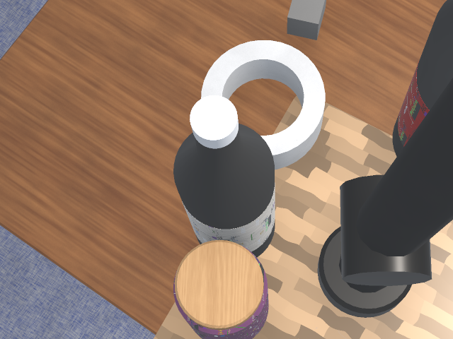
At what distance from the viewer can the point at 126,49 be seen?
0.912m

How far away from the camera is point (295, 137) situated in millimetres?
825

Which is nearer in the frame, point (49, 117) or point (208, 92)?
point (208, 92)

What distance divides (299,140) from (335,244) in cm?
10.1

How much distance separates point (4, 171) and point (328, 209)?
1.038 ft

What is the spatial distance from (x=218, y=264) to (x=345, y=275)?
0.109 meters

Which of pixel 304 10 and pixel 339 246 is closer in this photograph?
pixel 339 246

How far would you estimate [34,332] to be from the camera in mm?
1469

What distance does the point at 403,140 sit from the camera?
0.816 meters

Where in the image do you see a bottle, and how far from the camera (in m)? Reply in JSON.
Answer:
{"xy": [226, 178], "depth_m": 0.629}

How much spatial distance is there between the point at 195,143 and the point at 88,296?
89.8cm

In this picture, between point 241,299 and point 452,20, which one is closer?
point 452,20

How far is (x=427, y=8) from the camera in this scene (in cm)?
90.7

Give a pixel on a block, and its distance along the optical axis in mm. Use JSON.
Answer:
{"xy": [306, 18], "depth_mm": 871}

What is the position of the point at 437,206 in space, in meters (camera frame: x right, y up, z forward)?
(0.116, -0.020, 0.495)

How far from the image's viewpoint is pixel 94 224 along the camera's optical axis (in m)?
0.862

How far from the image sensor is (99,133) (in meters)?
0.888

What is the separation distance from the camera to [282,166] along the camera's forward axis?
2.830ft

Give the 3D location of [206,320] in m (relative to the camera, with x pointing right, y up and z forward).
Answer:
(-0.016, -0.117, 0.697)
